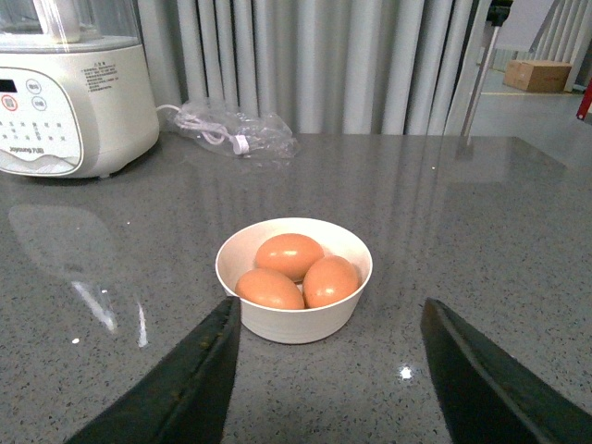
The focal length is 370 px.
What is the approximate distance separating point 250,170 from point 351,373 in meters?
0.375

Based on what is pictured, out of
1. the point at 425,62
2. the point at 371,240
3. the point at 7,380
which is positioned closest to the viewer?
the point at 7,380

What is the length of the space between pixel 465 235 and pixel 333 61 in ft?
1.458

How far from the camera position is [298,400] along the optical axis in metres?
0.230

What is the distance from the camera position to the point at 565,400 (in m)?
0.064

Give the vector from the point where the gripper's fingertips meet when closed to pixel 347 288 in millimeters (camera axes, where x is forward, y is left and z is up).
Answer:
(160, -28, -21)

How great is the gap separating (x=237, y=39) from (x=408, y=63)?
306 mm

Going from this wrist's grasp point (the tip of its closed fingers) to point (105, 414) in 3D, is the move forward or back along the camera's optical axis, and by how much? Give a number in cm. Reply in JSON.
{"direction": "back", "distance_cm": 4.1}

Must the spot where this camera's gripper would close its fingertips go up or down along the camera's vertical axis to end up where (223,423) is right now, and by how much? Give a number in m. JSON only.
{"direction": "down", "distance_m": 0.025}

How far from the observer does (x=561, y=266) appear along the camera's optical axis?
35.2 centimetres

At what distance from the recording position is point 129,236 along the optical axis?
1.292 ft

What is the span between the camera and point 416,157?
0.607 m

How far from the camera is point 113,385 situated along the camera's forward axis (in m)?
0.238

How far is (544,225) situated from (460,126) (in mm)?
374

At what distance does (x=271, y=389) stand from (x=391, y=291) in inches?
5.40

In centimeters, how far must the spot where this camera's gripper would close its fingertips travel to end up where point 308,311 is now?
13.8

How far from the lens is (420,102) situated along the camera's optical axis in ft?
2.287

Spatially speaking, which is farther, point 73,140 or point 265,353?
point 73,140

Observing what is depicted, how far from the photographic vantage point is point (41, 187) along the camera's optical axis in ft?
1.632

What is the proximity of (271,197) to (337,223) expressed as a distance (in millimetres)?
105

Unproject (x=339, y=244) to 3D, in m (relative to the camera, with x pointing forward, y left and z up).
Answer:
(0.320, -0.037, -0.016)

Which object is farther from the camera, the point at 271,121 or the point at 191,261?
the point at 271,121

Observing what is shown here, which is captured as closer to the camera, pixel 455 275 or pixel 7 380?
pixel 7 380

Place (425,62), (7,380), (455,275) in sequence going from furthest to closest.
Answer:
(425,62) > (455,275) > (7,380)

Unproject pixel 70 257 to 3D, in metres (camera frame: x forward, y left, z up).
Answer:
(0.360, 0.223, -0.031)

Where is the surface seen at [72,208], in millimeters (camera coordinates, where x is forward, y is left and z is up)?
(448, 275, 22)

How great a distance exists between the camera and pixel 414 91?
694 millimetres
